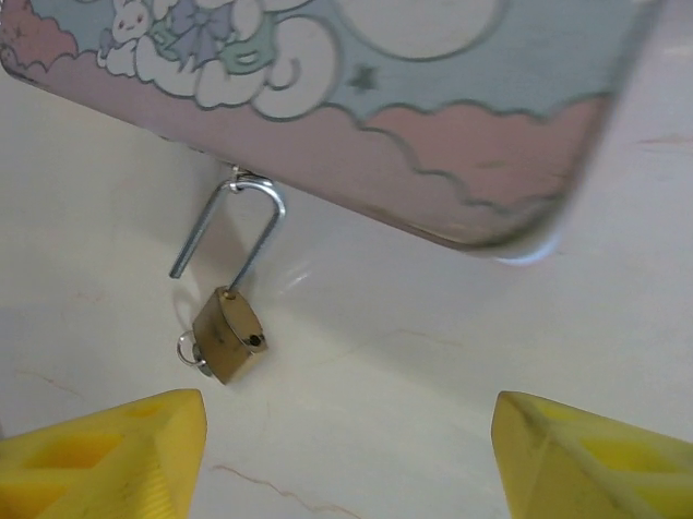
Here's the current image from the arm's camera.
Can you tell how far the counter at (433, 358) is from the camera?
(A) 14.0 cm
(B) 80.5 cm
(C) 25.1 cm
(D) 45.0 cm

A

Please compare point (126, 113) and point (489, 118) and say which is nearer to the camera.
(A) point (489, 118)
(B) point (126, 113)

A

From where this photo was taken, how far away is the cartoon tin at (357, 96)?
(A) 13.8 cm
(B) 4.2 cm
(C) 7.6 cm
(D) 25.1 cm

C

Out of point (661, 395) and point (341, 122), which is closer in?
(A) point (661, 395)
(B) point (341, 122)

B

